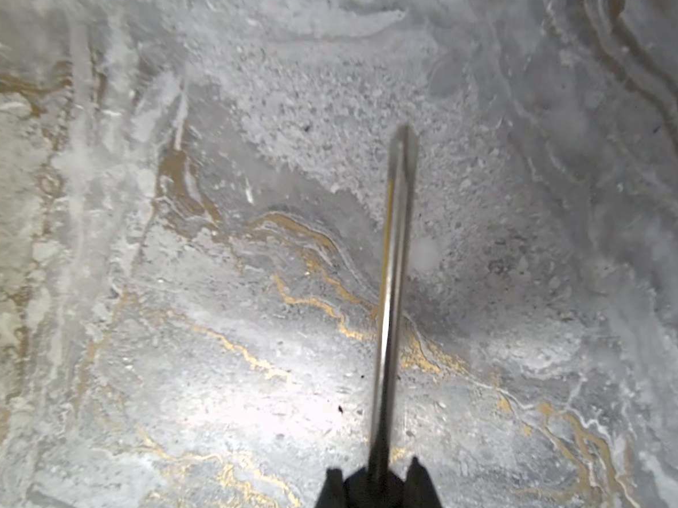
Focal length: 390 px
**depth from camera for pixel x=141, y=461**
16.7 centimetres

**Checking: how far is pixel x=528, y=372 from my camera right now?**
13.5 centimetres

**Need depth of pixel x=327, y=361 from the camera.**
14.8 centimetres

